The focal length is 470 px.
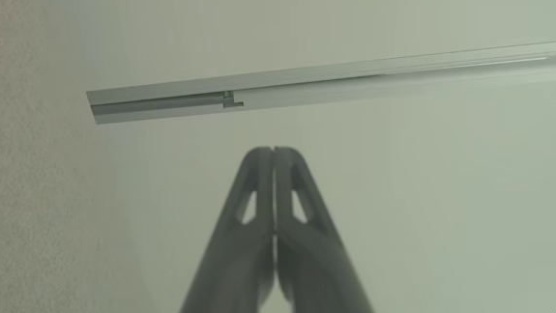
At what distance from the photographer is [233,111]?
0.789 m

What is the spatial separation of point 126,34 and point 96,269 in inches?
16.64

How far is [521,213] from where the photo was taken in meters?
0.937

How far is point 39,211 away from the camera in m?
0.294

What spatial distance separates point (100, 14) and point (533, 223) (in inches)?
35.11

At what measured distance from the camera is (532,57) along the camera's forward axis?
29.85 inches

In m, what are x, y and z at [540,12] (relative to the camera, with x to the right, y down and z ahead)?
(0.412, -0.226, 0.721)

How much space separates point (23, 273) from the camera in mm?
269

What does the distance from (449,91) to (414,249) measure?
361mm

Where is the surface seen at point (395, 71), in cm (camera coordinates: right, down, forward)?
(19.2, -13.8, 76.6)

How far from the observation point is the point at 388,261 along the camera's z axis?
1000 mm

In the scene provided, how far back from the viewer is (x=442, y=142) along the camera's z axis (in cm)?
84.0

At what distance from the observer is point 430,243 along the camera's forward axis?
0.978 metres

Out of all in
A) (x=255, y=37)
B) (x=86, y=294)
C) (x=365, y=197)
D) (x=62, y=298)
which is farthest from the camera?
(x=365, y=197)

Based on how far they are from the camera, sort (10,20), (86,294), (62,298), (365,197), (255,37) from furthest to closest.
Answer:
(365,197)
(255,37)
(86,294)
(62,298)
(10,20)

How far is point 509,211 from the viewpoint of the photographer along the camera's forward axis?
934 millimetres

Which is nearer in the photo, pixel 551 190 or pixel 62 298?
pixel 62 298

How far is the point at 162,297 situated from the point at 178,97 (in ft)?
1.569

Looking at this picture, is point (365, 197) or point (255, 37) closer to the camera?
point (255, 37)

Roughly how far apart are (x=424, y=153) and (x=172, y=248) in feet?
1.715

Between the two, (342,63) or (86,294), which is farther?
(342,63)

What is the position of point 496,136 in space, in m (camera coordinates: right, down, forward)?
(0.390, -0.035, 0.836)

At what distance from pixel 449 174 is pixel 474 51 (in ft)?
0.790
